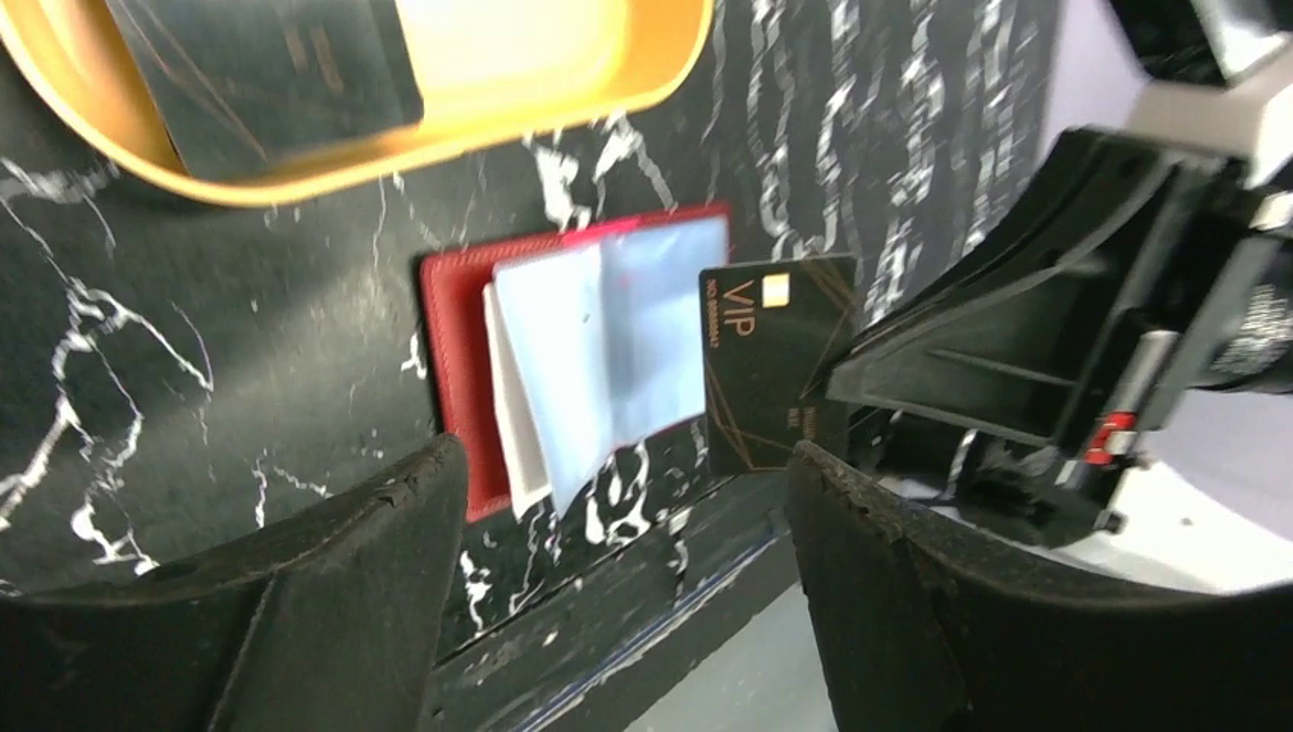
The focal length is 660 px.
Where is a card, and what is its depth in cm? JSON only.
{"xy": [773, 304], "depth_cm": 22.4}
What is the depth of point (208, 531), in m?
0.199
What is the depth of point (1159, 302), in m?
0.205
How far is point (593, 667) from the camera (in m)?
0.345
